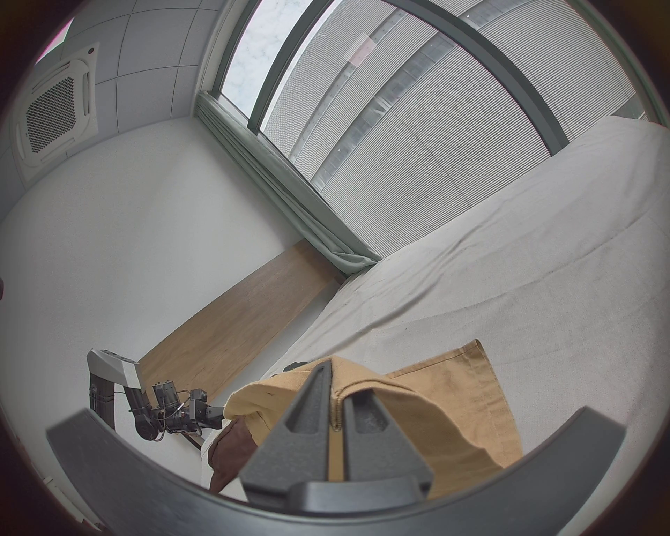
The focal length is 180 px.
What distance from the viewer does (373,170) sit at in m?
0.994

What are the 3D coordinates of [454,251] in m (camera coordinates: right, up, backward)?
(0.409, 0.059, -0.541)

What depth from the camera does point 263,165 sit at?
120.2 cm

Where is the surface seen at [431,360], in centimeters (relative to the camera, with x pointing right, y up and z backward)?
(17.0, -15.8, -27.0)

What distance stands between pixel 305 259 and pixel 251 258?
0.396 m

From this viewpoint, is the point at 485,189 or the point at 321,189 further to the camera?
the point at 321,189

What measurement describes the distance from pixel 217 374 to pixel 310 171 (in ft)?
4.639

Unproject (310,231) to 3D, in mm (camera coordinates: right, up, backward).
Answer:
(-165, 274, -1291)

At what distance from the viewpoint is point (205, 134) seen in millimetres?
1304

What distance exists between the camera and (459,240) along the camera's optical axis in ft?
1.883

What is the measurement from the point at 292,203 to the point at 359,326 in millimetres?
1011

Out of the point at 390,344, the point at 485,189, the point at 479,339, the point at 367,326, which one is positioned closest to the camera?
the point at 479,339

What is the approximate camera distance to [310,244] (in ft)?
4.680

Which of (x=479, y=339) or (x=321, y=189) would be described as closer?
(x=479, y=339)

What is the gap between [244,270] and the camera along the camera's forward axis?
108.7 centimetres

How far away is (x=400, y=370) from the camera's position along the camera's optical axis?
295 mm

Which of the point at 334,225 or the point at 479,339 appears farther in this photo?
the point at 334,225

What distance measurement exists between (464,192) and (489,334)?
87.0 cm

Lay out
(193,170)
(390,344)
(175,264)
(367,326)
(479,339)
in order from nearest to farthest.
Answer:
1. (479,339)
2. (390,344)
3. (367,326)
4. (175,264)
5. (193,170)

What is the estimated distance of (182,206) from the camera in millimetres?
997

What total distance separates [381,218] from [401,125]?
1.859 feet

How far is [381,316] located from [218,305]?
87.1 cm

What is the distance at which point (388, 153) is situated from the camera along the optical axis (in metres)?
0.894
